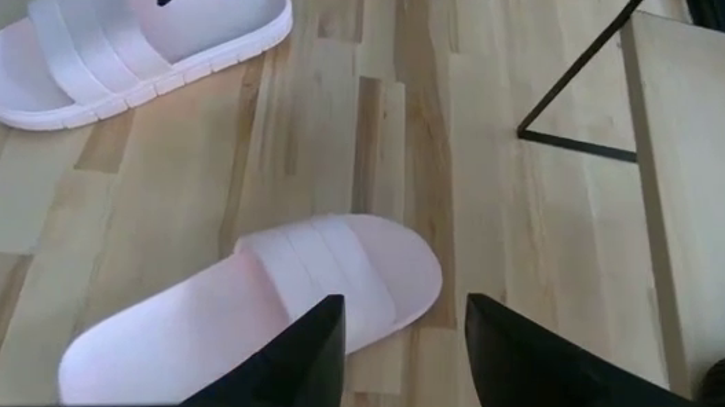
Input: sideways move needed to align with the wide strap located at x=310, y=253 in centimeters?
Output: Left by 4.9 cm.
Input: how far is the wide strap located at x=310, y=253 in front of gripper along the direction its pointing
Use centimeters.
Output: Approximately 16.6 cm.
Input: Work out how the tool tip must move in its own frame to touch the pink slide located at x=160, y=351. Use centimeters.
Output: Left by 14.2 cm, down by 11.0 cm and forward by 13.9 cm.
